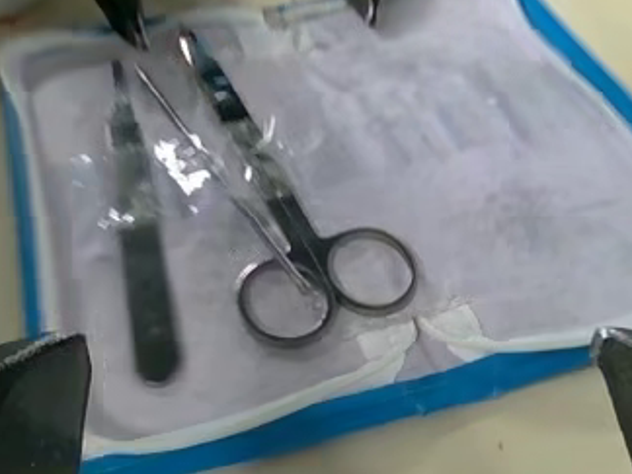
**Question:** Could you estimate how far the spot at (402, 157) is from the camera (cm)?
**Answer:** 23.4 cm

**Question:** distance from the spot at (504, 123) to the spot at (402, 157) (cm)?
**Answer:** 3.5 cm

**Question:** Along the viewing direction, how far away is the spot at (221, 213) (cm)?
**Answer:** 21.9 cm

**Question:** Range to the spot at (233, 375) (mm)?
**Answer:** 180 mm

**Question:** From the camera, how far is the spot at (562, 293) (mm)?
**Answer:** 194 mm

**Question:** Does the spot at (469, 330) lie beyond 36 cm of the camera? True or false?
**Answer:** False

